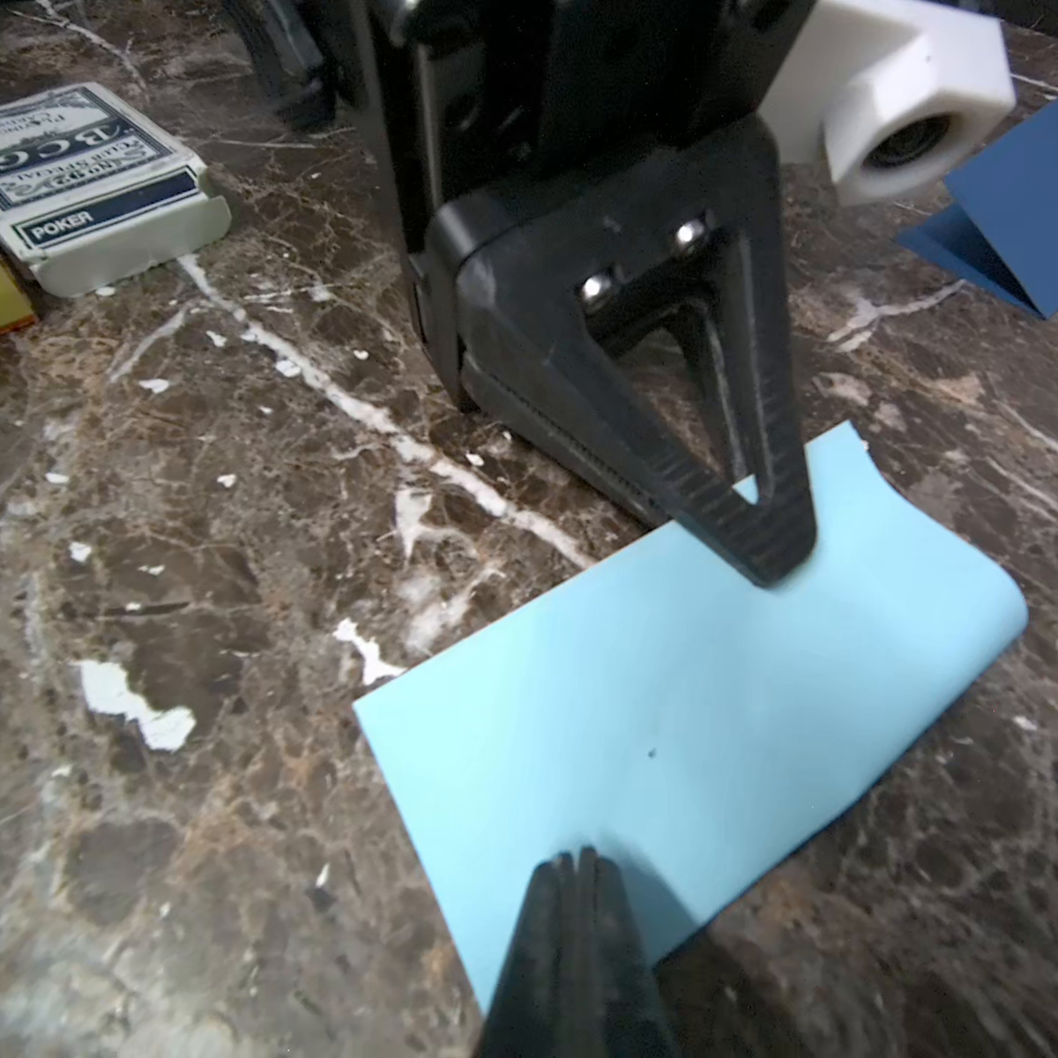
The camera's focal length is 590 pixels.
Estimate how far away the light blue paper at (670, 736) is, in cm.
11.2
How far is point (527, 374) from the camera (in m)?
0.110
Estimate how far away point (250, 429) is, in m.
0.162
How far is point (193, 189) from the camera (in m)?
0.200
